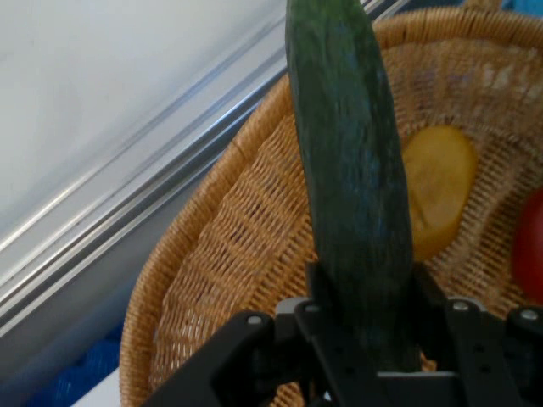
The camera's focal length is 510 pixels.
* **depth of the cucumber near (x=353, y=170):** 149 mm
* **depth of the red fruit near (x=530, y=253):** 280 mm
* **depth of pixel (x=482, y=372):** 101 mm
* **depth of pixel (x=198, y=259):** 363 mm
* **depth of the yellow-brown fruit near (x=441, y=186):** 311 mm
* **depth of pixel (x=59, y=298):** 493 mm
